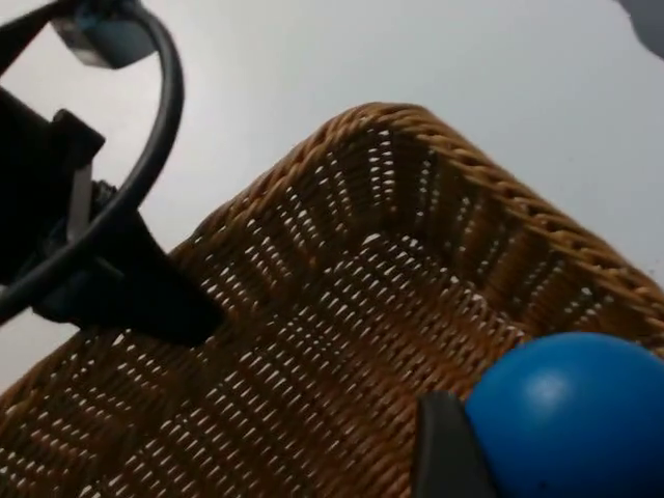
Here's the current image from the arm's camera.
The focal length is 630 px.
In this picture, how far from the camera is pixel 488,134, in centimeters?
51.3 cm
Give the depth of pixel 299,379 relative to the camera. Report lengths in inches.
14.2 in
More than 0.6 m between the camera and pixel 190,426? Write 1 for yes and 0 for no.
0
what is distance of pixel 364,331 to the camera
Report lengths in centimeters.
37.2 cm
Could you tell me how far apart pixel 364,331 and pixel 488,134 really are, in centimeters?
22.9 cm
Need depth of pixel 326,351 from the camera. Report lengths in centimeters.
36.8 cm
